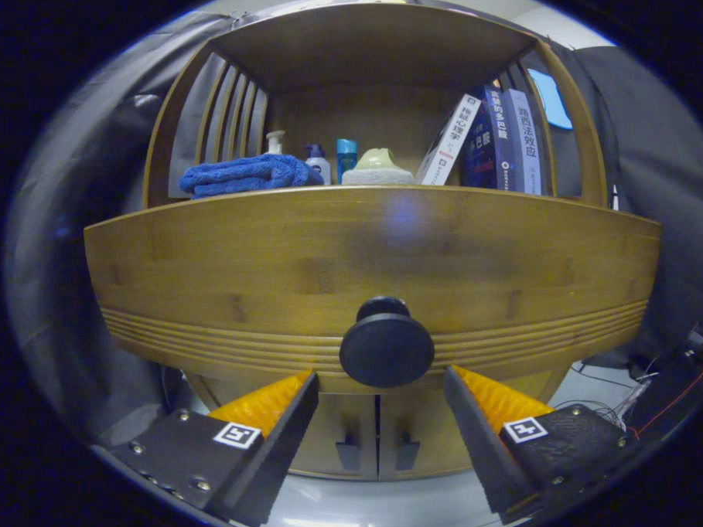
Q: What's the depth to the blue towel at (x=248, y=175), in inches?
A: 10.4
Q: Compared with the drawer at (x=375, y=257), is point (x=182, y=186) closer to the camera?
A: No.
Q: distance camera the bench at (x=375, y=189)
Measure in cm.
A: 10.8
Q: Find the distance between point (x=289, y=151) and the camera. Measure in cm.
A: 54.5
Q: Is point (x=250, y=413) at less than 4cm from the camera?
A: No.
